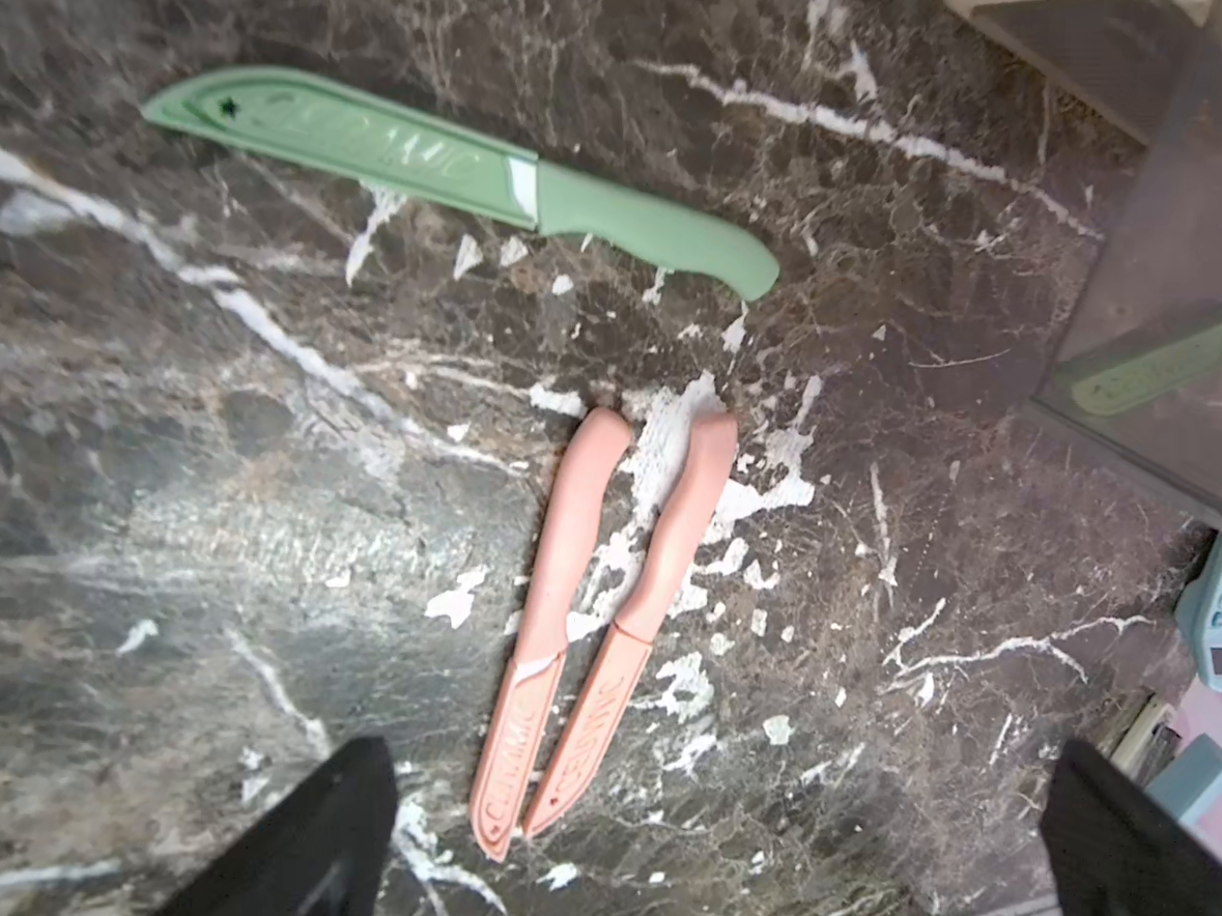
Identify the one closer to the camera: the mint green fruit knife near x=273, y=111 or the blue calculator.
The mint green fruit knife.

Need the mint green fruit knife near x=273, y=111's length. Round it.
6 inches.

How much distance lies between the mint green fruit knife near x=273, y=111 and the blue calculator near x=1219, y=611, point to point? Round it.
26 inches.

